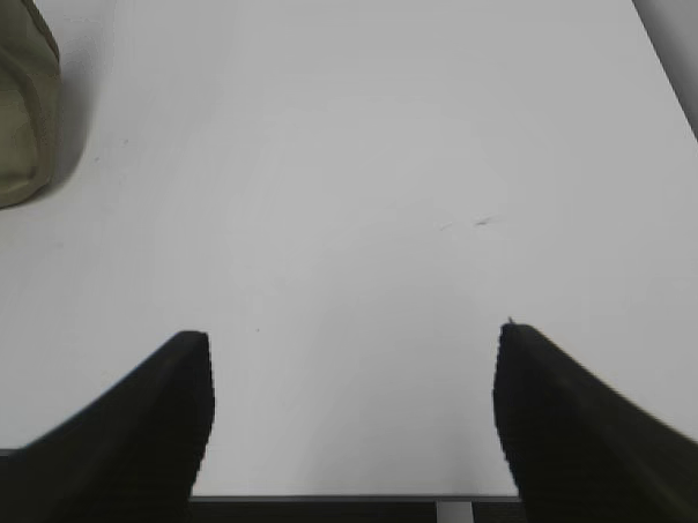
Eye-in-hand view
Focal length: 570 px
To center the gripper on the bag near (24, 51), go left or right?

Left, as far as I can tell.

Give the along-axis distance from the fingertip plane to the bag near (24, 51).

I'd say 9 in.

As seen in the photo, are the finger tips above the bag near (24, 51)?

No.

